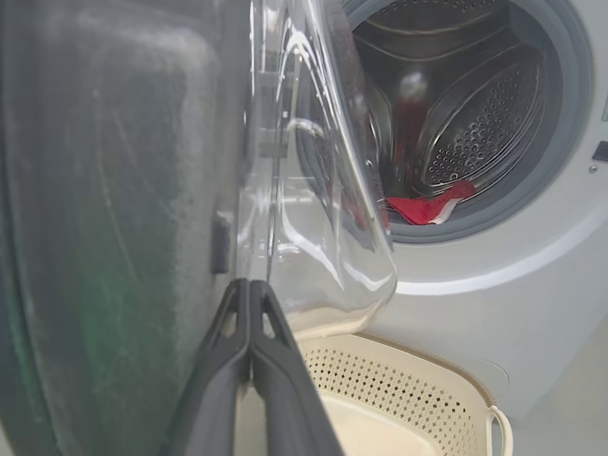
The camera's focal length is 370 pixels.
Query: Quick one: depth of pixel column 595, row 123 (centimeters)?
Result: 44.1
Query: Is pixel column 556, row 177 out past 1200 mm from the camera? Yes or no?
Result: no
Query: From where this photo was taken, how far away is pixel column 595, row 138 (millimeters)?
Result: 446
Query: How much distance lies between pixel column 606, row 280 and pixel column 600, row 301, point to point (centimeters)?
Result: 3.3
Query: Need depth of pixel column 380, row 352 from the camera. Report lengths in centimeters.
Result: 58.5
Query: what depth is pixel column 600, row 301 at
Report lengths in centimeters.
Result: 51.0
